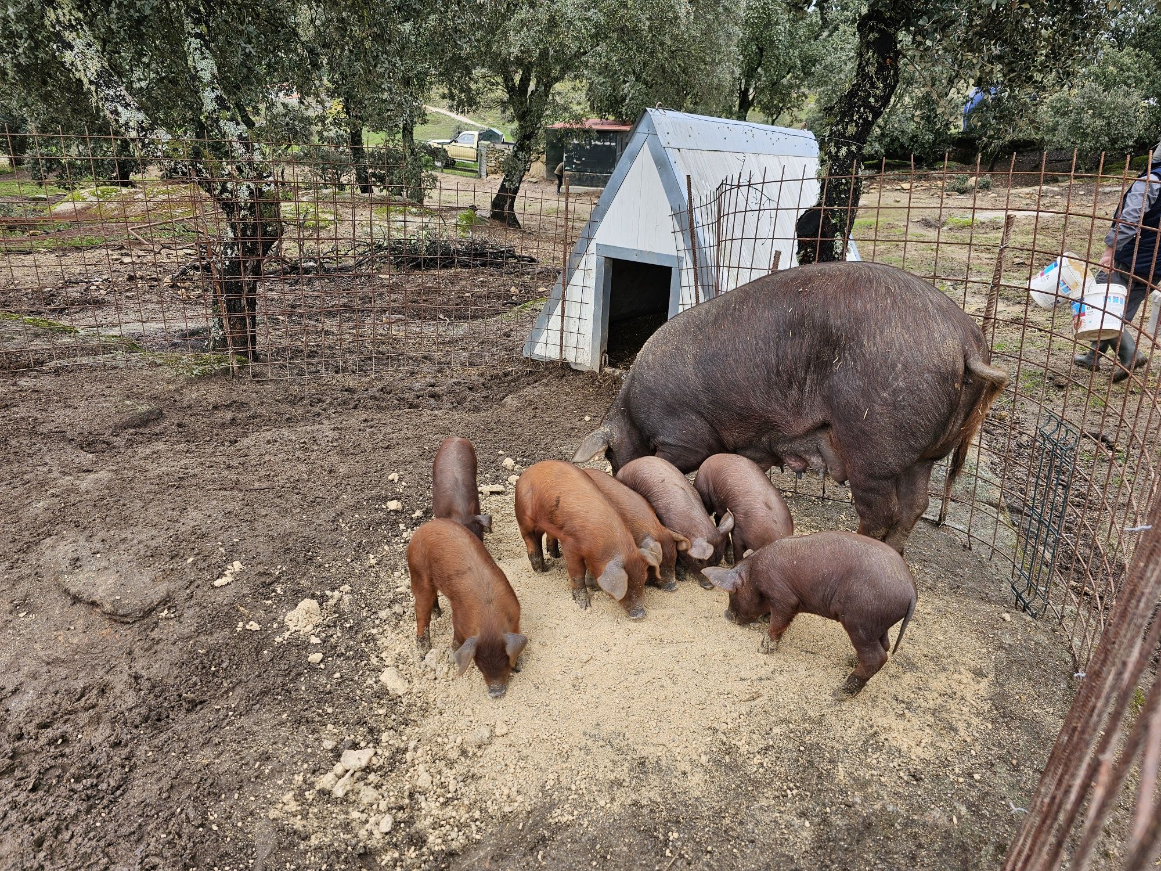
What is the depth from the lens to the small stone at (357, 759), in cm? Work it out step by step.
Opposite edges: (340, 758), (373, 756)
Real size across the line of sight ≈ 13.2 cm
Size in the image = sqrt((373 - 340)^2 + (758 - 756)^2) = 33 px
Focal length ≈ 780 px
Depth = focal length * real size / size in the image = 780 * 13.2 / 33 = 312.0 cm
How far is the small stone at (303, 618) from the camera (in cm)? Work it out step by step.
Opposite edges: (285, 617), (322, 617)
Real size across the line of sight ≈ 18.8 cm
Size in the image = 322 - 285 = 37 px
Depth = focal length * real size / size in the image = 780 * 18.8 / 37 = 396.3 cm
